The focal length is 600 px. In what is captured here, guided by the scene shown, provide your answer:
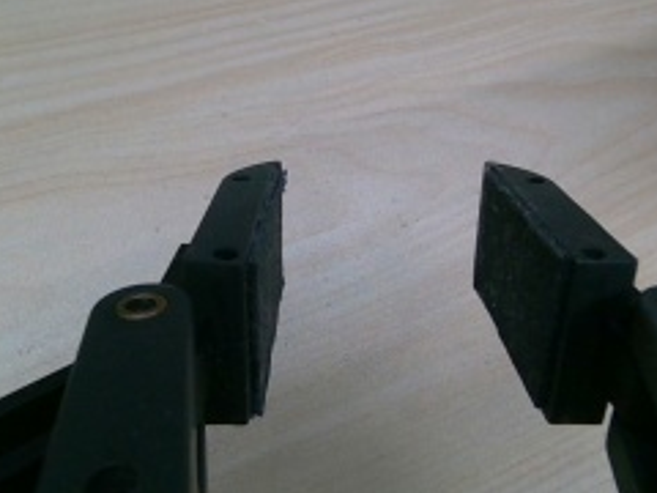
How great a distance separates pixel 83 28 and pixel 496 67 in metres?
0.129

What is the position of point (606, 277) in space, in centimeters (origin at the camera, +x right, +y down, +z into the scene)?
(3.7, 0.4, 7.7)

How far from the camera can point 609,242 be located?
0.081m

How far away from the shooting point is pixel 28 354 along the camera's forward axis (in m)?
0.136

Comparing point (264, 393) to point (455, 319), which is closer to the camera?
point (264, 393)

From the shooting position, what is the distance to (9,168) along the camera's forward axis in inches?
6.14

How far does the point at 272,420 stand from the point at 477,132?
0.328 feet

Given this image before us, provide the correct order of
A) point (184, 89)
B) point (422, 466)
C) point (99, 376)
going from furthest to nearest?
point (184, 89) > point (422, 466) > point (99, 376)

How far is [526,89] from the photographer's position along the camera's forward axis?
0.602 ft

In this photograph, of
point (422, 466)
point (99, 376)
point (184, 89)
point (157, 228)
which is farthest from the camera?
point (184, 89)

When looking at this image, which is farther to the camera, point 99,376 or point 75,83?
point 75,83

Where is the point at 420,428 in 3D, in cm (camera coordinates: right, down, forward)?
(2.1, 4.1, 13.5)

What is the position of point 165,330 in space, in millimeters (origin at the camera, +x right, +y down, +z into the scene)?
(-19, 10, 72)

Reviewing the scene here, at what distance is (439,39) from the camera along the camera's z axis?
0.622ft

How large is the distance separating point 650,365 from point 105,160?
5.43 inches

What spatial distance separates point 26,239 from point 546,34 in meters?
0.171

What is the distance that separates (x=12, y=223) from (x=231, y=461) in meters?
0.080

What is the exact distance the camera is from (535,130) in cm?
17.6

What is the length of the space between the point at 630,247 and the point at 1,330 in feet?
0.525

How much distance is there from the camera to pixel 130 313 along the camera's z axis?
0.076 metres

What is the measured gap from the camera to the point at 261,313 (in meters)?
0.086

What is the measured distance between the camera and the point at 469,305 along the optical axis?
0.150 metres
